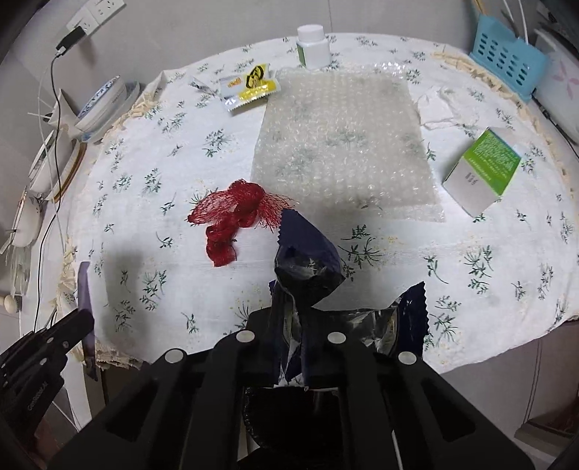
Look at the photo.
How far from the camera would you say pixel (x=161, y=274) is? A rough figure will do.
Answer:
205 millimeters.
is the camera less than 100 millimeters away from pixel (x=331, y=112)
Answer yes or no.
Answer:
No.
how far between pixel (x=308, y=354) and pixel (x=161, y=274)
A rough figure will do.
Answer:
192 millimeters.
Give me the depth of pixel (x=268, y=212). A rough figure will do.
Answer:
173 millimeters.
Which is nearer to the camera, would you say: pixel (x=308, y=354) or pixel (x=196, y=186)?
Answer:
Pixel (x=308, y=354).
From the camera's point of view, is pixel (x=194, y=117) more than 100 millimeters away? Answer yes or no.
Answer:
Yes.
